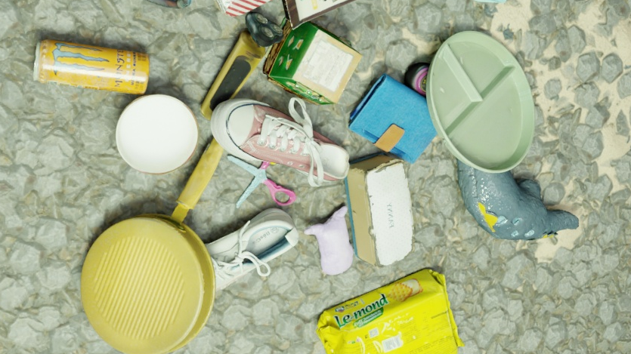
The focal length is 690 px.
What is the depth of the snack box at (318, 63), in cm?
99.9
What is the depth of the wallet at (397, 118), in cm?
108.2
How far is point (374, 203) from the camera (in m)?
1.069
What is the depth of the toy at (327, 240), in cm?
110.7
